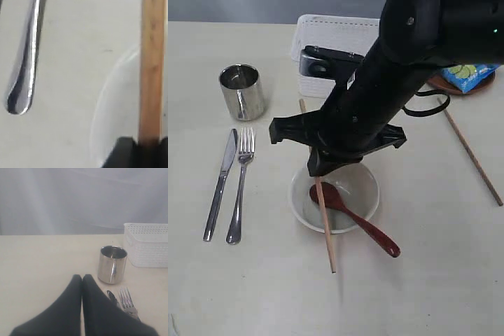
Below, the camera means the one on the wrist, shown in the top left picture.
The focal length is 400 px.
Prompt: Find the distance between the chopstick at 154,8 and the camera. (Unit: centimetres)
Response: 11.3 cm.

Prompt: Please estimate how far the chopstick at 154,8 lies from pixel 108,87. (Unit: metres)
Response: 0.064 m.

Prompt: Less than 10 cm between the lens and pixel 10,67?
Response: No.

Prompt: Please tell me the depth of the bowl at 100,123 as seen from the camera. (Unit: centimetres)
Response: 17.8 cm.

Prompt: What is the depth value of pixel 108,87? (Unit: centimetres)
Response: 17.2 cm.

